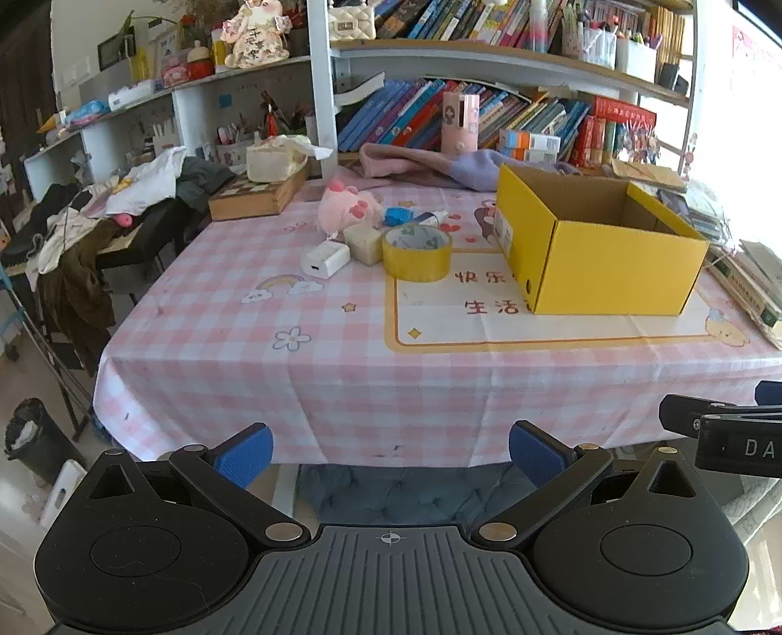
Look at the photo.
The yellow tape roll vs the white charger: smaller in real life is the white charger.
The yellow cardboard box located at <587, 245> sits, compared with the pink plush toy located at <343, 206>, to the right in the photo.
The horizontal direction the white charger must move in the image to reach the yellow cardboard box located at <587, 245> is right.
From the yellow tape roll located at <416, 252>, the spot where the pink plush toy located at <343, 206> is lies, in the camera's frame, 98 millimetres left, 84 millimetres up and 65 millimetres forward.
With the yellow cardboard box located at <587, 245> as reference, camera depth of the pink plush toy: farther.
